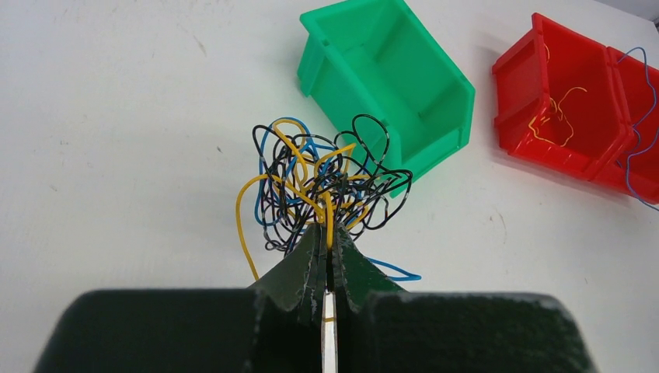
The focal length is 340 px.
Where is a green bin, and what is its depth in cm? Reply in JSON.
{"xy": [378, 70], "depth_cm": 40.3}
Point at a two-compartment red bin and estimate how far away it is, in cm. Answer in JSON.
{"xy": [563, 122], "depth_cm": 45.4}
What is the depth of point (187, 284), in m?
0.270
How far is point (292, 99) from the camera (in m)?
0.359
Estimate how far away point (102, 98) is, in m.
0.299
